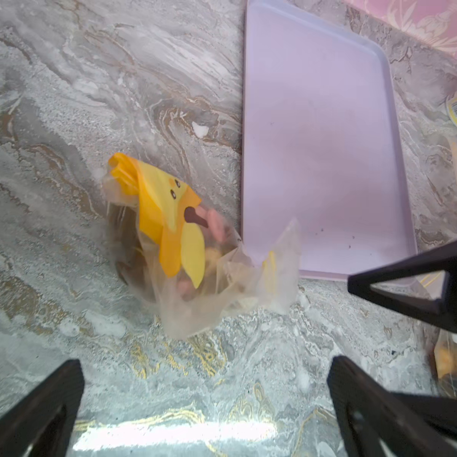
the lilac tray near column 323, row 156 is the destination; in depth from the camera, the ziploc bag near column 183, row 264 goes farther
For the ziploc bag near column 183, row 264 to get to the lilac tray near column 323, row 156, it must be dragged across the image to the right.
Vertical direction of the lilac tray near column 323, row 156 from the ziploc bag near column 183, row 264 in the frame: up
